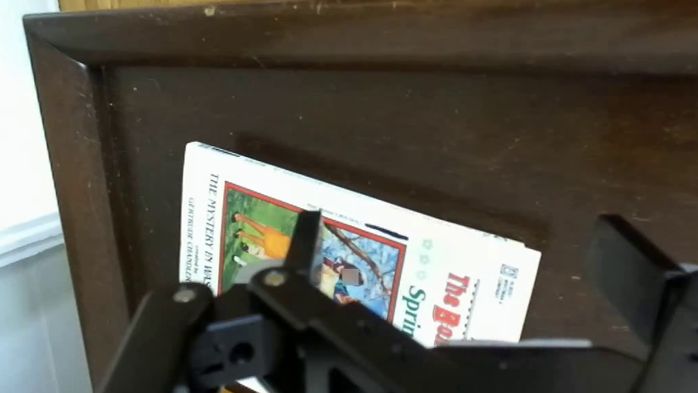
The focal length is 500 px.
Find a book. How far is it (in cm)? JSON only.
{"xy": [440, 275], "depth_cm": 23.9}
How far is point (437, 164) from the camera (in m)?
0.239
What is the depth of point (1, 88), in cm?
125.0
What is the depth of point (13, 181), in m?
1.291
